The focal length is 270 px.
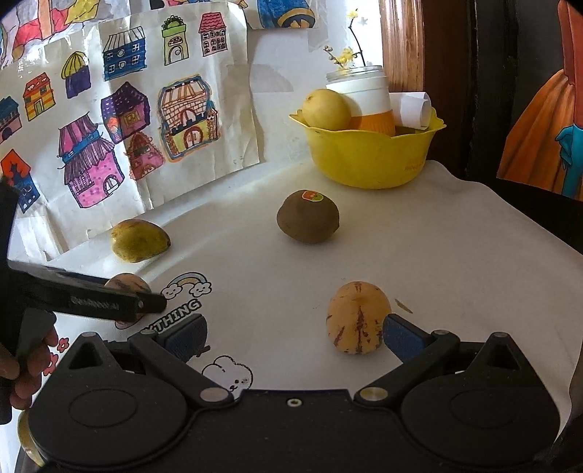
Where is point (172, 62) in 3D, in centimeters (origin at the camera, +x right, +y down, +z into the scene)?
(-14.9, -23.1, 24.9)

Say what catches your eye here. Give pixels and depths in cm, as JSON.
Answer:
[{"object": "orange-striped melon", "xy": [356, 317], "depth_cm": 16.8}, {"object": "yellow bowl", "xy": [368, 160], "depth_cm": 30.3}, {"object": "brown kiwi", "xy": [308, 215], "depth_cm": 26.8}, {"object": "rolled paper", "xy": [414, 106], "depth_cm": 30.9}, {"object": "pale round fruit", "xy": [326, 109], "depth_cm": 27.1}, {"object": "white-and-orange cup", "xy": [366, 100], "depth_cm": 28.7}]

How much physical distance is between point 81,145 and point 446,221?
0.450 meters

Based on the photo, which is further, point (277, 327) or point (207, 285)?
point (207, 285)

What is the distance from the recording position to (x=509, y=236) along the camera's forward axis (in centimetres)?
26.2

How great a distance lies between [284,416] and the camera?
5.0 cm

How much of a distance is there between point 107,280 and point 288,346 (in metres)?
0.186

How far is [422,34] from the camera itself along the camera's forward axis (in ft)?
0.923

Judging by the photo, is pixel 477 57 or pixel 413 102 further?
pixel 477 57

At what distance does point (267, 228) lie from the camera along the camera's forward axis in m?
0.321

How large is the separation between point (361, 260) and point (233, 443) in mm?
239

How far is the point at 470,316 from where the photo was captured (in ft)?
0.650

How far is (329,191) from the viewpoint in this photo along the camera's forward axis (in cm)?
36.6

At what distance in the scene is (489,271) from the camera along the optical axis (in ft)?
0.753

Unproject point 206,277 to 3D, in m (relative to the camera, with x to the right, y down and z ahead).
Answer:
(-0.091, 0.028, 0.271)

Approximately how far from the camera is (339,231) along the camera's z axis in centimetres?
30.2

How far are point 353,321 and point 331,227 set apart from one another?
0.414 feet

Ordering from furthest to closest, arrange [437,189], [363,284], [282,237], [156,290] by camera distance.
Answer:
[437,189], [282,237], [156,290], [363,284]
